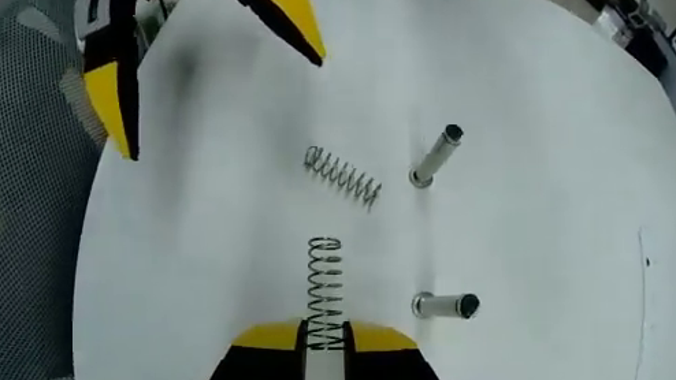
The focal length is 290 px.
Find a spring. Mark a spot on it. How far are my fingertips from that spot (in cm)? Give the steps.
Where the fingertips would meet: at (328, 328), depth ≈ 12.5 cm
Spring: at (340, 172), depth ≈ 19.0 cm
Forward = object depth - fingertip depth = 19.0 - 12.5 = 6.5 cm
Right of the fingertips ≈ 1.0 cm
Down from the fingertips ≈ -7.7 cm
Straight-line distance = √(forward² + right² + down²) = √(6.5² + 1.0² + (-7.7)²) = 10.1 cm
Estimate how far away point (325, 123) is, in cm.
20.5
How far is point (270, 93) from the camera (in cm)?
21.3
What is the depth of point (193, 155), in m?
0.195
